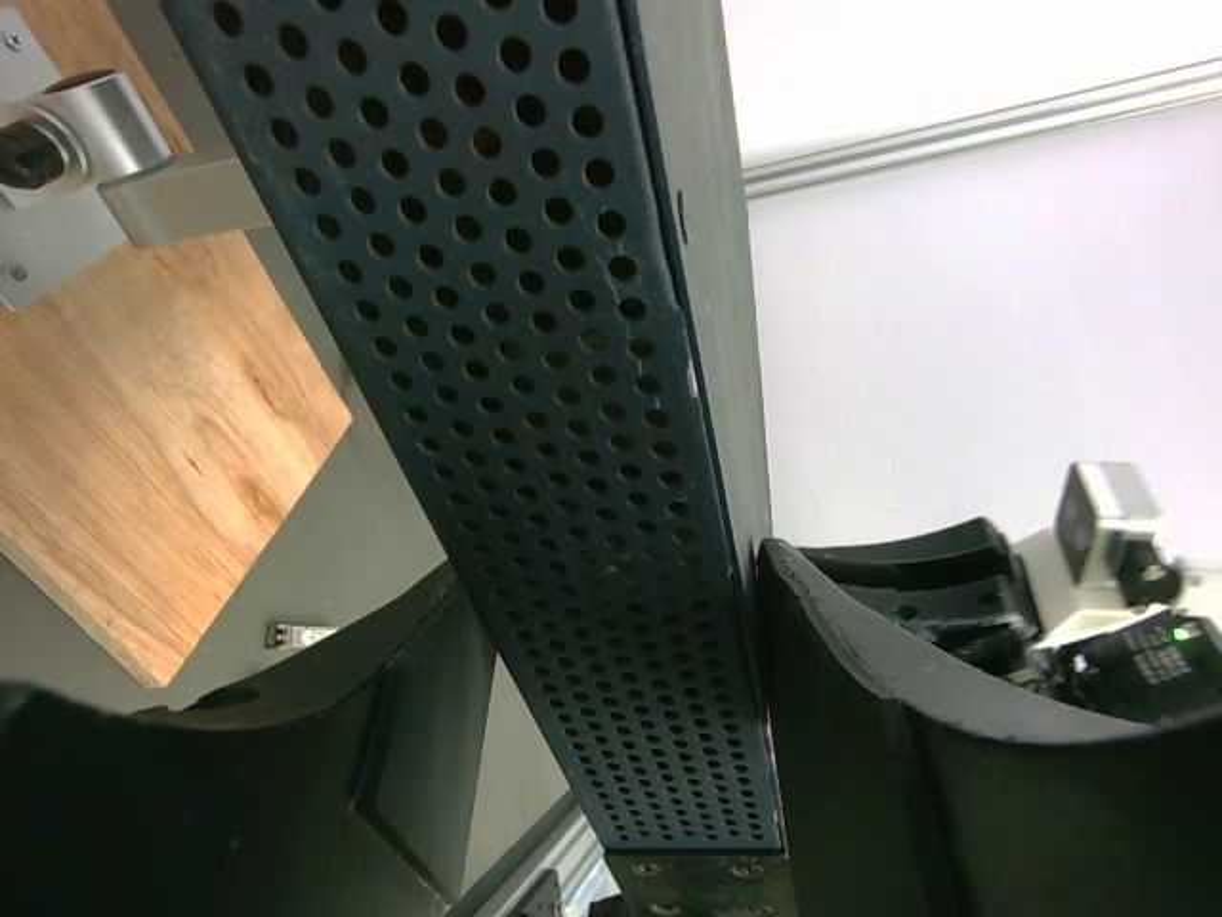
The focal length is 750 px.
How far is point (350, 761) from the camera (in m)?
0.071
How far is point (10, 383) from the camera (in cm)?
30.6
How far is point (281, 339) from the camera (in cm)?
46.5
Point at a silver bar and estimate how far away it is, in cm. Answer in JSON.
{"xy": [201, 195], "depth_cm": 30.4}
